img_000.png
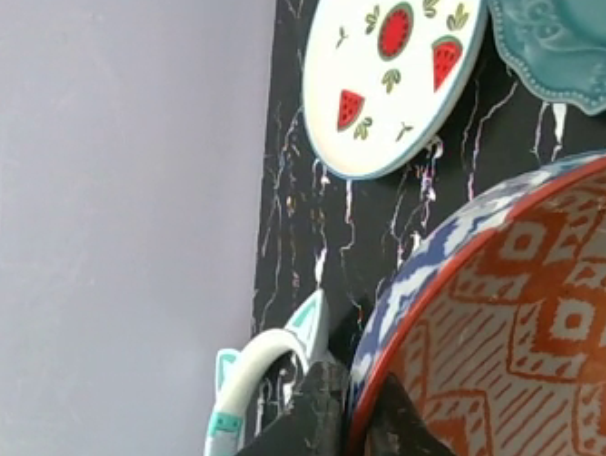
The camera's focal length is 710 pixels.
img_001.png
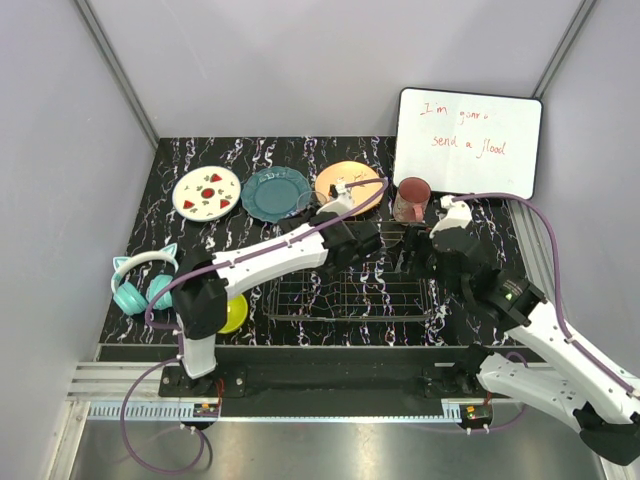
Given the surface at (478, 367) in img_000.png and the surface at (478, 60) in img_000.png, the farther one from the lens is the surface at (478, 60) in img_000.png.
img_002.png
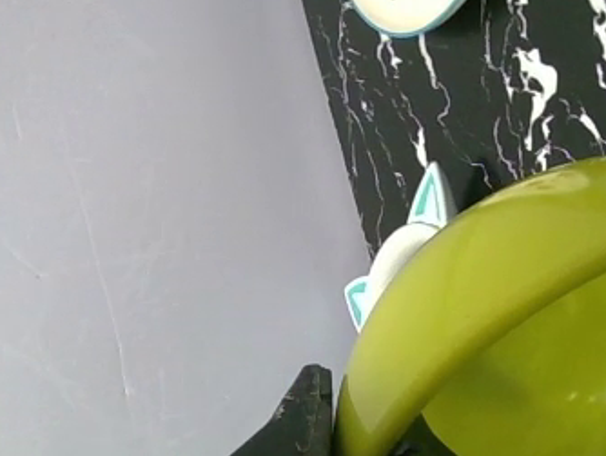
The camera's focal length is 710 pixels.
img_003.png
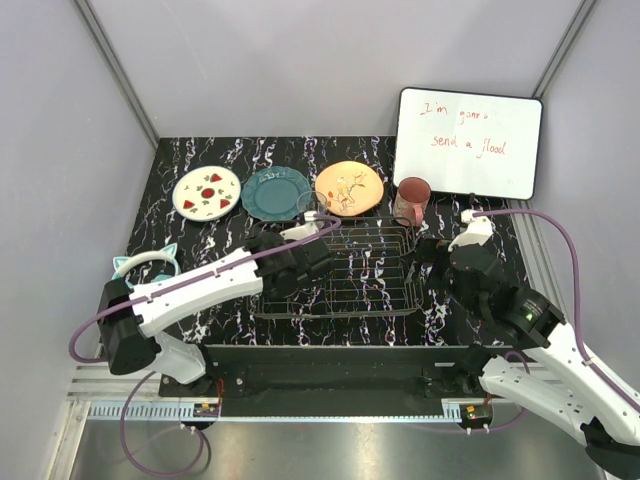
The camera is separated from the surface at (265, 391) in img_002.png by 563 millimetres.
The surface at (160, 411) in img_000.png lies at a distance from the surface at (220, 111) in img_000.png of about 281 millimetres.
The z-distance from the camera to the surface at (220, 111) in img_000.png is 689 millimetres.
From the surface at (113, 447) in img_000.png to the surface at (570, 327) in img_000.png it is 519 millimetres.
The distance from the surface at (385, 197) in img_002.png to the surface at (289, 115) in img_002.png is 129 millimetres.
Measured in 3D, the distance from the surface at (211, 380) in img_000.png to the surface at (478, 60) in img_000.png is 376 millimetres.
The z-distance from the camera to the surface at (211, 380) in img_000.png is 653 millimetres.
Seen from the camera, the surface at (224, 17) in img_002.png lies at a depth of 644 millimetres.
